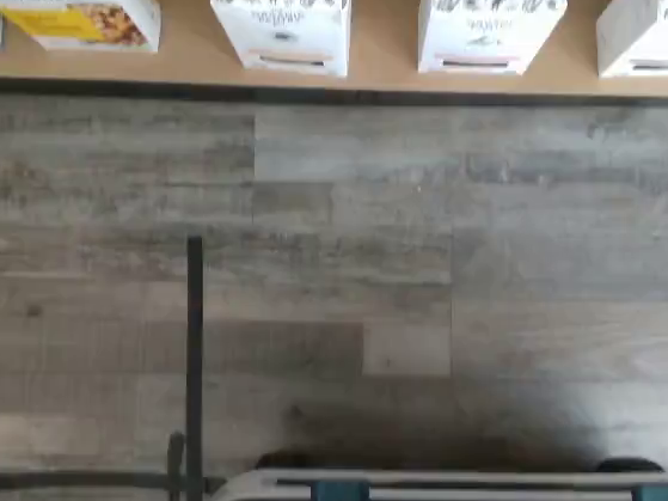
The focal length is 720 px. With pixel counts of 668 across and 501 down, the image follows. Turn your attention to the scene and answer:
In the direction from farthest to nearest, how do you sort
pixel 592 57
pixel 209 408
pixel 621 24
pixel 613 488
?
pixel 209 408 > pixel 592 57 > pixel 621 24 > pixel 613 488

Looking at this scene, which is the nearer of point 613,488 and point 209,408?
point 613,488

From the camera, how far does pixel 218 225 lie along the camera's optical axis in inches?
35.35

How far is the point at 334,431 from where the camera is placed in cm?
86.8

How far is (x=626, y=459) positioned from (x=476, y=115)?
0.44m

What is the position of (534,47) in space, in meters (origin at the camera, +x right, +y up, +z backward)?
(0.202, 0.204, -0.728)

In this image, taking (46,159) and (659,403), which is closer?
(659,403)

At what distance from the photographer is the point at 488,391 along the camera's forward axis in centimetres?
86.2

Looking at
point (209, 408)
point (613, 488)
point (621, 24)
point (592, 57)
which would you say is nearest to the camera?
point (613, 488)

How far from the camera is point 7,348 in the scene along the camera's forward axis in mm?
899

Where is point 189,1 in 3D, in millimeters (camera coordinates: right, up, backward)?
(-166, 286, -848)

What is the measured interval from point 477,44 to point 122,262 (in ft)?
1.62

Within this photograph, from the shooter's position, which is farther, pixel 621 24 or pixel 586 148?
pixel 586 148

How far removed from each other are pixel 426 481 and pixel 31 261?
0.57 metres

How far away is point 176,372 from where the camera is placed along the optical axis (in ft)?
2.90

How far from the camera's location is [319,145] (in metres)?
0.90

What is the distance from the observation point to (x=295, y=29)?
2.307 feet

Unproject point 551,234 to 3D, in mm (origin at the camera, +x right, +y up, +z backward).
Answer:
(266, 19, -875)

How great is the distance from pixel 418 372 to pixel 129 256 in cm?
38.3

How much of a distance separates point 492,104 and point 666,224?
0.26 metres

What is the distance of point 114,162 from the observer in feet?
2.99

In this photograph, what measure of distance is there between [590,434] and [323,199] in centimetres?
43.0

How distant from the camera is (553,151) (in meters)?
0.89
